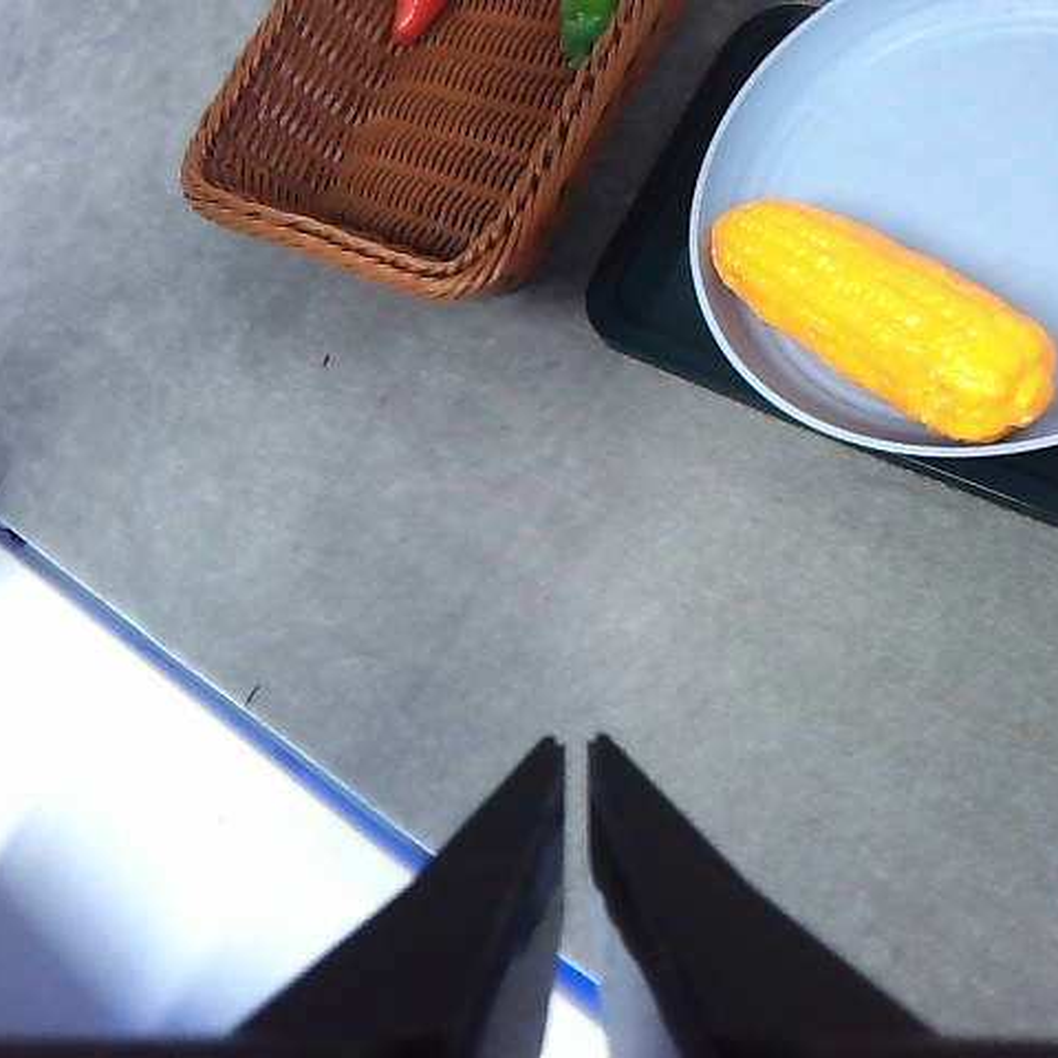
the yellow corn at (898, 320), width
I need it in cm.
4.4cm.
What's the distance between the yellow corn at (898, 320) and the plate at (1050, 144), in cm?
10.6cm.
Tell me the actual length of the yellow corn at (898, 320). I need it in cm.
12.8cm.
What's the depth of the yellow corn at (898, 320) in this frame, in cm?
31.1cm.
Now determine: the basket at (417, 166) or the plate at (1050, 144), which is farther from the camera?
The basket.
